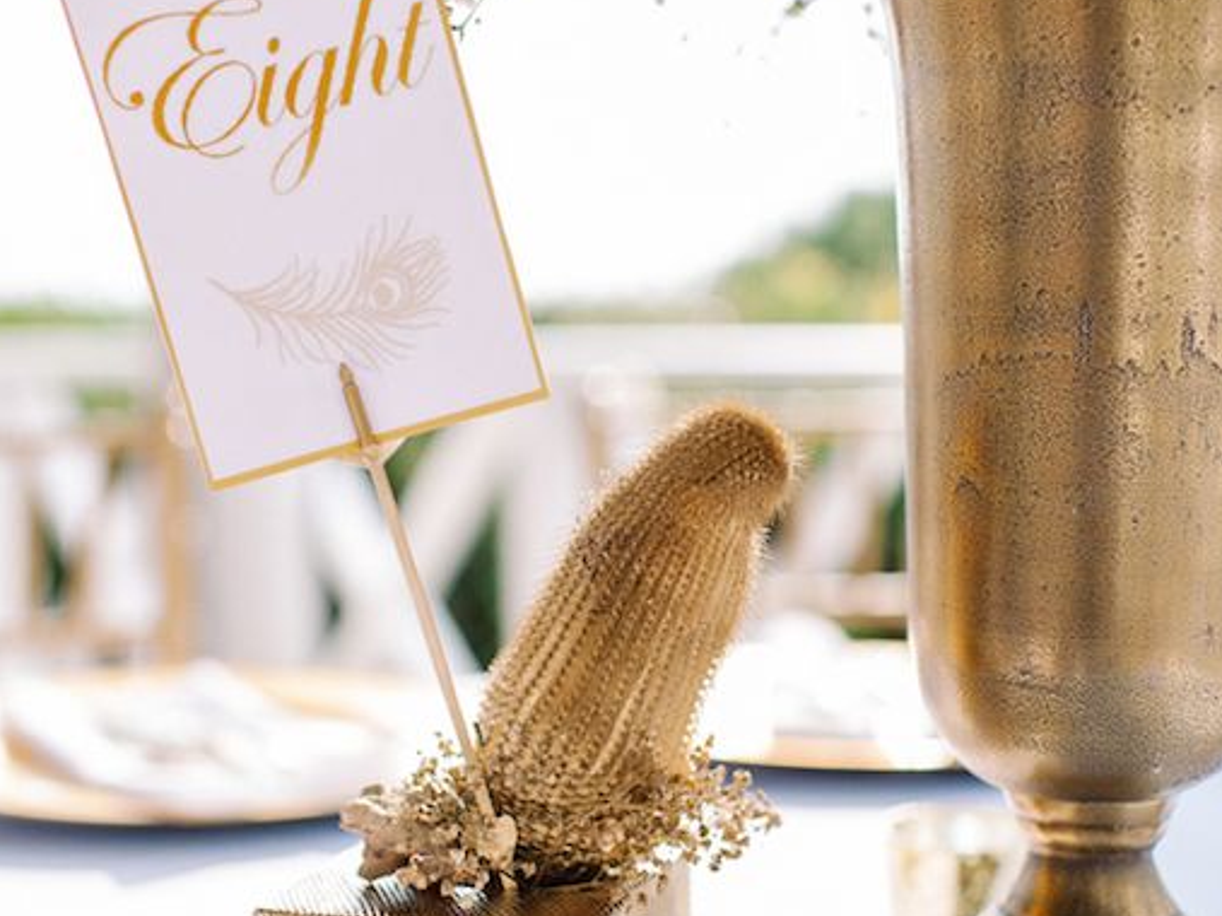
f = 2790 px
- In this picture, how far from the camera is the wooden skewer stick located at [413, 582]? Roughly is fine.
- Looks like 0.72 m.
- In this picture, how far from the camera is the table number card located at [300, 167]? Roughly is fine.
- Looks like 0.72 m.
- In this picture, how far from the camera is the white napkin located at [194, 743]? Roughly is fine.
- Looks like 1.12 m.
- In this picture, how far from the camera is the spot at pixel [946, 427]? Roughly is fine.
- Looks like 0.72 m.
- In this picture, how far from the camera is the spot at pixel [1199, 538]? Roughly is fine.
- Looks like 0.69 m.
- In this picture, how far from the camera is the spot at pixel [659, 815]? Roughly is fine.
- Looks like 0.70 m.
